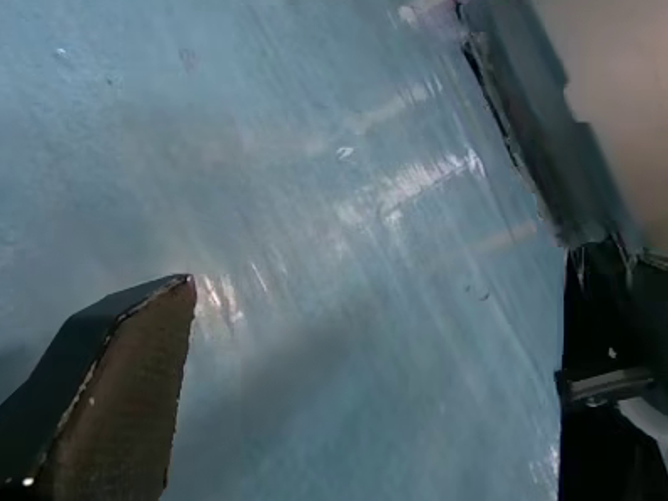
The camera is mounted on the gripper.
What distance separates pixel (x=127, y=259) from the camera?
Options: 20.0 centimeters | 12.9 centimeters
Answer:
12.9 centimeters
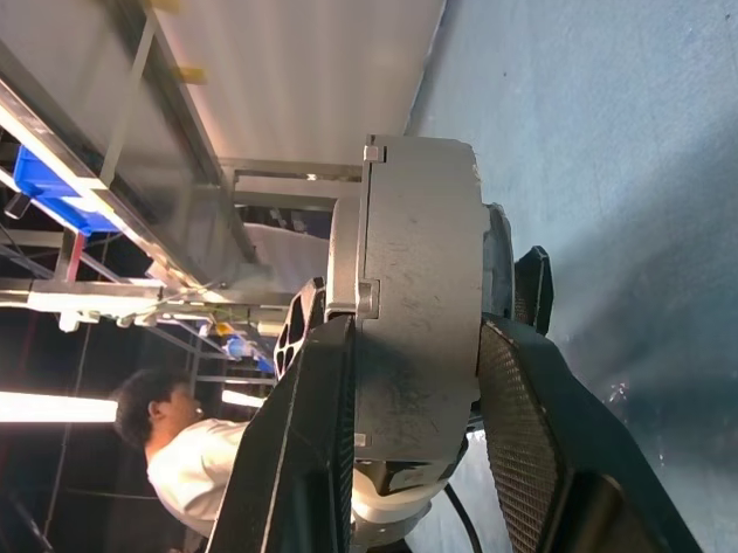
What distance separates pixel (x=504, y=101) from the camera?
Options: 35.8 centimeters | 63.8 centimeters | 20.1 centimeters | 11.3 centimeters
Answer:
35.8 centimeters
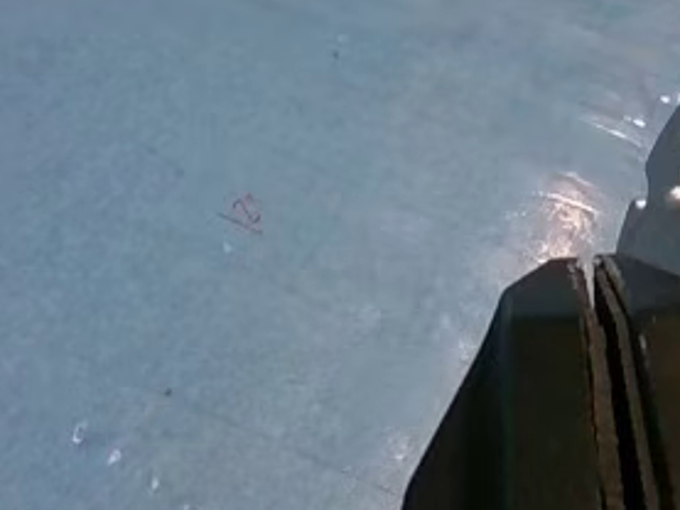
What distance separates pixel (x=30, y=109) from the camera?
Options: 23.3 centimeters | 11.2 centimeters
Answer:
23.3 centimeters
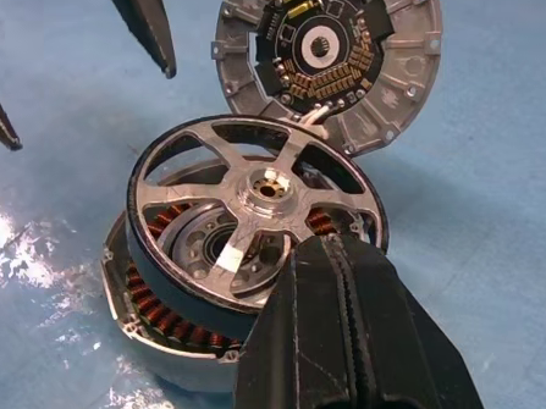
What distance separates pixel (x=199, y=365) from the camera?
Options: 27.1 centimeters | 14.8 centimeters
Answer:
14.8 centimeters
